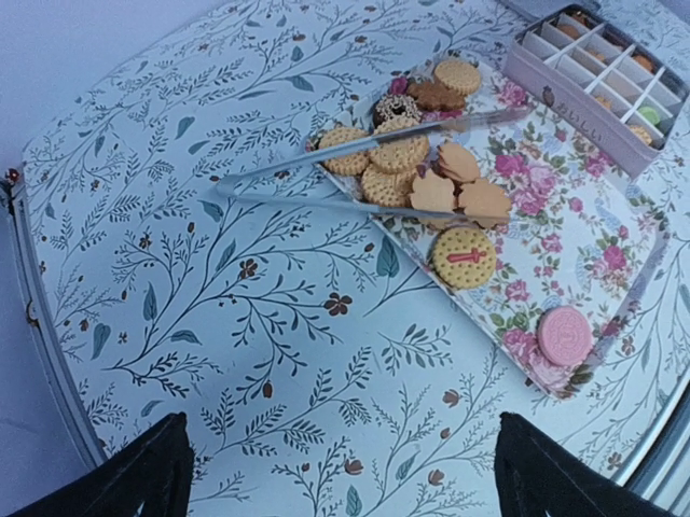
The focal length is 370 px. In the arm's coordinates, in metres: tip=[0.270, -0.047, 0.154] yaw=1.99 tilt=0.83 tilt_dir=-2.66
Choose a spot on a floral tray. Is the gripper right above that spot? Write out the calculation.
Floral tray: at (583, 247)
Where the gripper would land: (360, 413)
Offset right in the image: about 0.188 m
Offset up in the image: about 0.114 m
Image right, in the arm's axes = (cos(yaw), sin(yaw)) = (cos(1.99), sin(1.99)) = (-0.407, 0.913)
Image up, in the arm's axes = (-sin(yaw), cos(yaw)) = (-0.913, -0.407)
Move = offset right * image right + offset up * image up = 0.188 * (-0.407, 0.913) + 0.114 * (-0.913, -0.407) = (-0.181, 0.125) m
Goal = tip + move = (0.270, -0.047) + (-0.181, 0.125) = (0.089, 0.078) m
Length of the move = sqrt((-0.181)^2 + 0.125^2) = 0.220 m
Lined up (within 0.02 m)? 0.220 >= 0.02, so no
